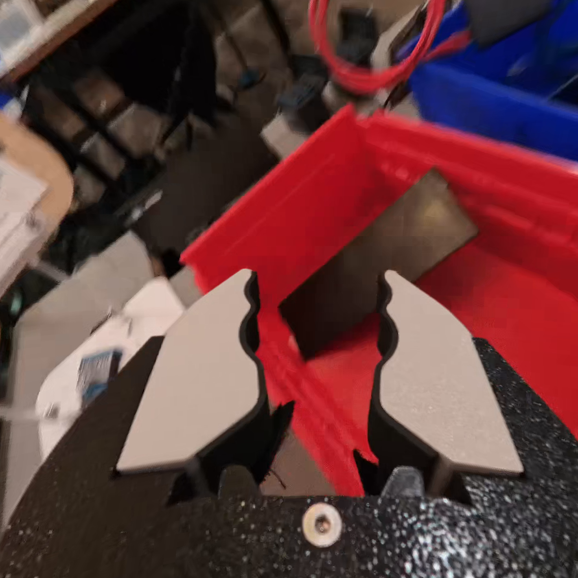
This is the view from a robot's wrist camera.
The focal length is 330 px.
what depth is the spot at (x=84, y=498) at
(Unit: centimetres) Digits only.

5.8

Tell me: the spot at (x=187, y=203) or the spot at (x=176, y=428), which is nearer the camera?

spot at (x=176, y=428)

Estimate the distance that separates the spot at (x=193, y=396) and the spot at (x=406, y=227). (Unit: centimetres) Digits only.

23.3

distance from camera to the spot at (x=257, y=209), in centimetres? Digits only.

31.1

Relative to the camera, is the spot at (x=406, y=227) nearer than the spot at (x=339, y=148)? Yes or no?

Yes

